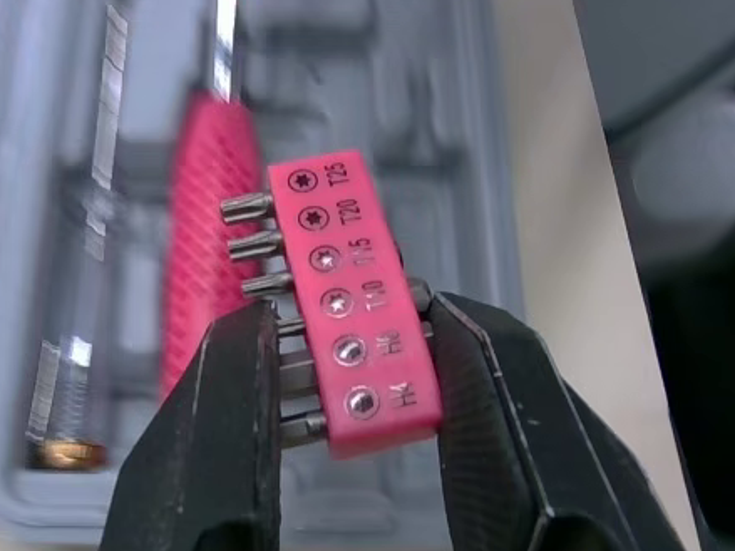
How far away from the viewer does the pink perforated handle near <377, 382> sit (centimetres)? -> About 8.9 cm
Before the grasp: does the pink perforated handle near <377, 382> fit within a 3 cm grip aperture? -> Yep
